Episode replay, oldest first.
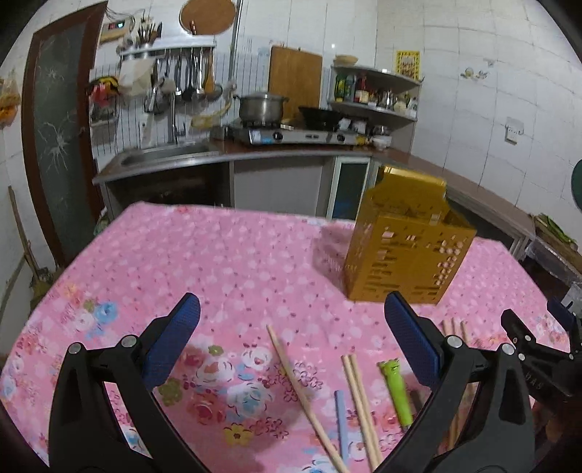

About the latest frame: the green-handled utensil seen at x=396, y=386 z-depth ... 16.9cm.
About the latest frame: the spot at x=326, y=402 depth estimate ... 16.5cm.
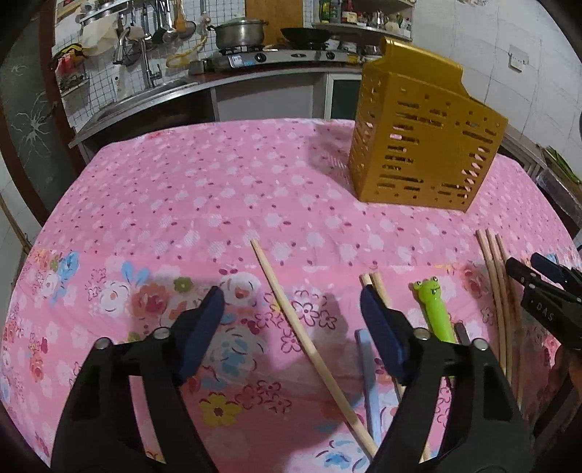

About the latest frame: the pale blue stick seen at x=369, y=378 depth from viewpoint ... 11.2cm.
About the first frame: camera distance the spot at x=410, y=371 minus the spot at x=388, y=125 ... -150.8cm.
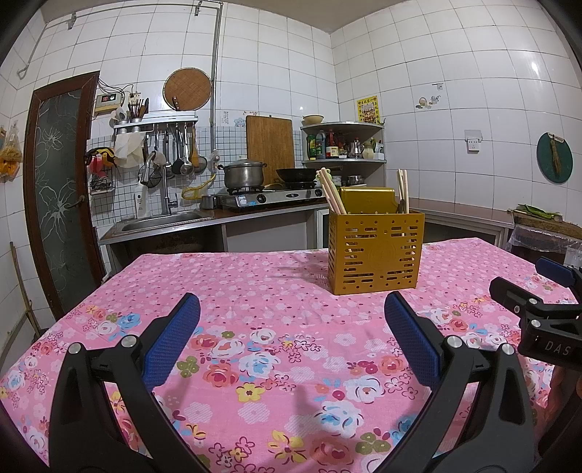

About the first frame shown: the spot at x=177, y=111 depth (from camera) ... 108.5cm.
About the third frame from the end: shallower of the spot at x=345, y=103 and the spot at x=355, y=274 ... The spot at x=355, y=274.
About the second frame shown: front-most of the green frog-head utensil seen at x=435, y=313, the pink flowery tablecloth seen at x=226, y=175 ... The green frog-head utensil.
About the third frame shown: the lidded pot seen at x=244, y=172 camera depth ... 126.2cm.
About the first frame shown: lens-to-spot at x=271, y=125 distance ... 112.1cm.
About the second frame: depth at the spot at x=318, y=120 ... 34.4cm.
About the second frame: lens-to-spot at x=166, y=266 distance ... 16.2cm.
